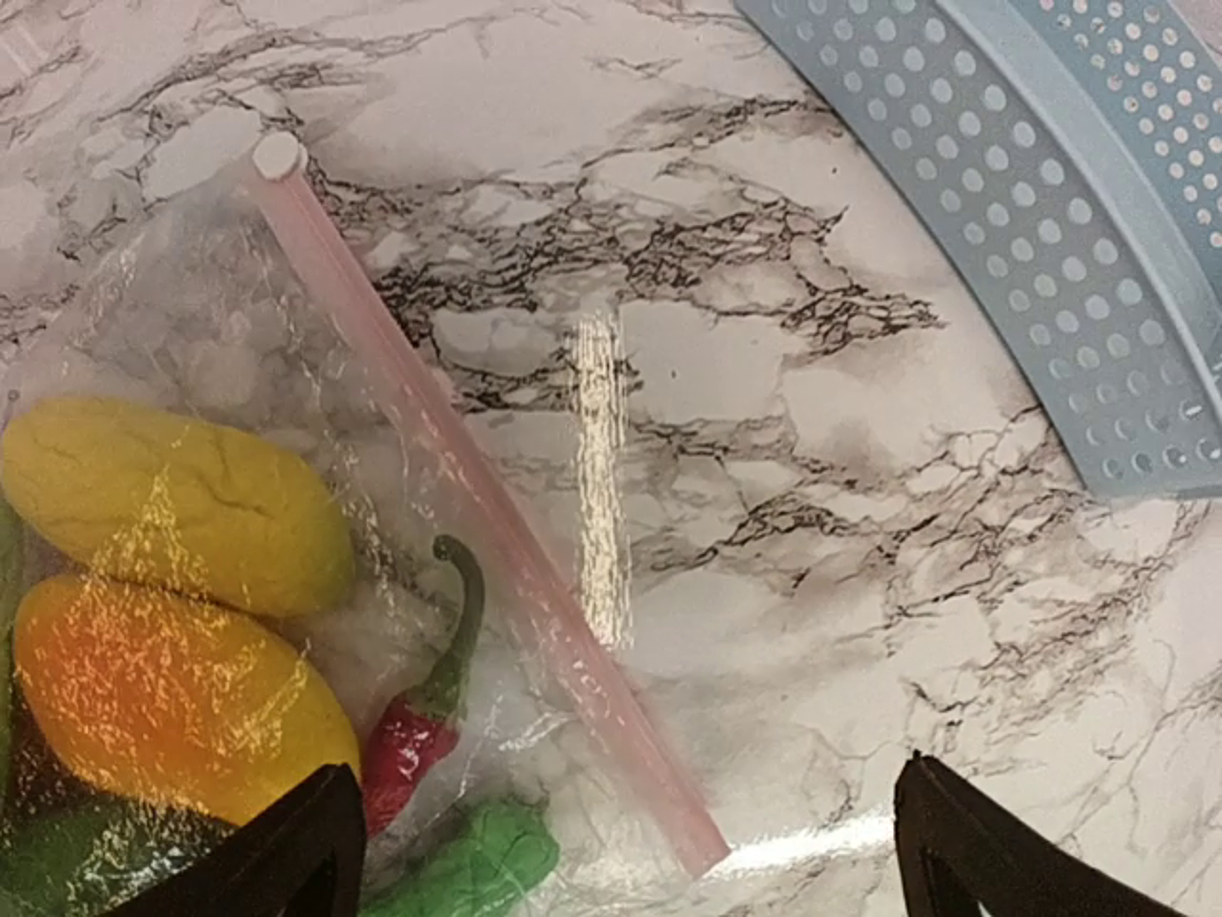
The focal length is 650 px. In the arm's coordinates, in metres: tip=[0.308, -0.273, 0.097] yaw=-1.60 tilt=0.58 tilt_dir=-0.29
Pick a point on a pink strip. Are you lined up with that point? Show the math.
Pink strip: at (548, 616)
Where the gripper would land: (579, 695)
Error right in the picture: about -0.009 m
Error up in the picture: about 0.025 m
Picture right, in the arm's axes = (cos(yaw), sin(yaw)) = (cos(-1.60), sin(-1.60)) = (-0.029, -1.000)
Picture up, in the arm's axes = (-sin(yaw), cos(yaw)) = (1.000, -0.029)
Move = error right * picture right + error up * picture up = -0.009 * (-0.029, -1.000) + 0.025 * (1.000, -0.029) = (0.025, 0.008) m
Goal = tip + move = (0.308, -0.273) + (0.025, 0.008) = (0.333, -0.265) m
Length of the move = sqrt(0.025^2 + 0.008^2) = 0.026 m
Lined up (within 0.02 m)? 0.026 >= 0.02, so no
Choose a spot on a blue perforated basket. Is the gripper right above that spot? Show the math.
Blue perforated basket: at (1045, 132)
Where the gripper would land: (579, 695)
Error right in the picture: about 0.131 m
Error up in the picture: about 0.158 m
Picture right, in the arm's axes = (cos(yaw), sin(yaw)) = (cos(-1.60), sin(-1.60)) = (-0.029, -1.000)
Picture up, in the arm's axes = (-sin(yaw), cos(yaw)) = (1.000, -0.029)
Move = error right * picture right + error up * picture up = 0.131 * (-0.029, -1.000) + 0.158 * (1.000, -0.029) = (0.154, -0.136) m
Goal = tip + move = (0.308, -0.273) + (0.154, -0.136) = (0.462, -0.409) m
Length of the move = sqrt(0.154^2 + (-0.136)^2) = 0.205 m
Lined up (within 0.02 m)? 0.205 >= 0.02, so no
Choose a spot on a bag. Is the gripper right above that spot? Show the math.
Bag: at (260, 535)
Where the gripper would land: (579, 695)
Error right in the picture: about -0.082 m
Error up in the picture: about 0.046 m
Picture right, in the arm's axes = (cos(yaw), sin(yaw)) = (cos(-1.60), sin(-1.60)) = (-0.029, -1.000)
Picture up, in the arm's axes = (-sin(yaw), cos(yaw)) = (1.000, -0.029)
Move = error right * picture right + error up * picture up = -0.082 * (-0.029, -1.000) + 0.046 * (1.000, -0.029) = (0.048, 0.081) m
Goal = tip + move = (0.308, -0.273) + (0.048, 0.081) = (0.356, -0.192) m
Length of the move = sqrt(0.048^2 + 0.081^2) = 0.094 m
Lined up (within 0.02 m)? 0.094 >= 0.02, so no
